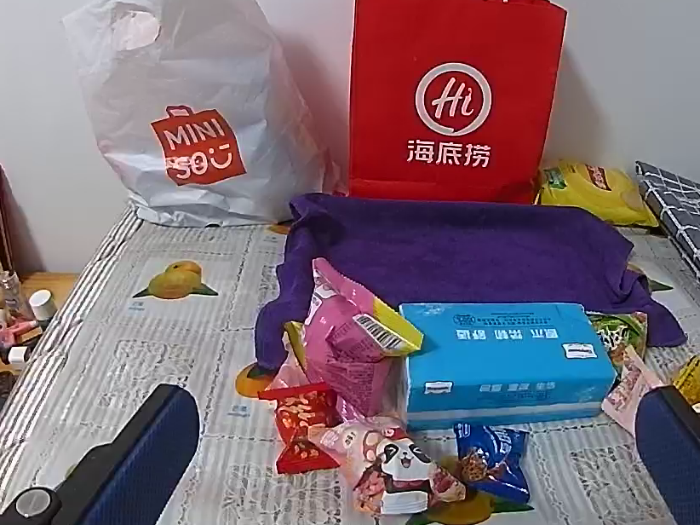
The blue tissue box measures ninety-three millimetres across.
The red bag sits five hundred fifty-nine millimetres from the camera.
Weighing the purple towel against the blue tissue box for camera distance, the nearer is the blue tissue box.
